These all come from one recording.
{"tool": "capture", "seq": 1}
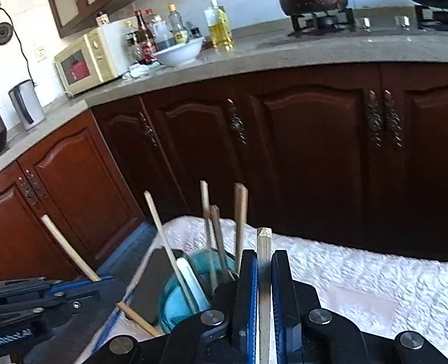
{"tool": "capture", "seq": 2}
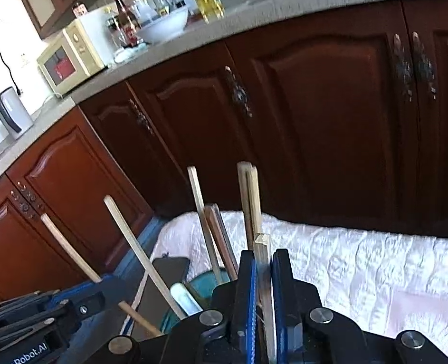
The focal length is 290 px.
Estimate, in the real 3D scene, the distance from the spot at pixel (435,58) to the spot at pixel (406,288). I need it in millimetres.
Approximately 445 millimeters.
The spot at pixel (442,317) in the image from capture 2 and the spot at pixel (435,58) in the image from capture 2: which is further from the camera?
The spot at pixel (435,58) in the image from capture 2.
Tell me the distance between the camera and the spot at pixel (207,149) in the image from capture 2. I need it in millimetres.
Approximately 923 millimeters.
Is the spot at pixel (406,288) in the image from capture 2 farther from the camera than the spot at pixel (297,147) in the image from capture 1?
No.
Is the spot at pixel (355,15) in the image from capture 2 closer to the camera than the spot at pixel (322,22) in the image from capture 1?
Yes.
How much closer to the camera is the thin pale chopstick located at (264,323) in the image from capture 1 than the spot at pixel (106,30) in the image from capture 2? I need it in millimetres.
1026 millimeters.
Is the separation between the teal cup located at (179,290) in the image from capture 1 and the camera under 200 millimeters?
No.
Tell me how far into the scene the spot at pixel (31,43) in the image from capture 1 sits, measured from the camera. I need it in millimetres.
Approximately 1338 millimeters.
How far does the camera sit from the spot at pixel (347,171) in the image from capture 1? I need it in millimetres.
Approximately 754 millimeters.
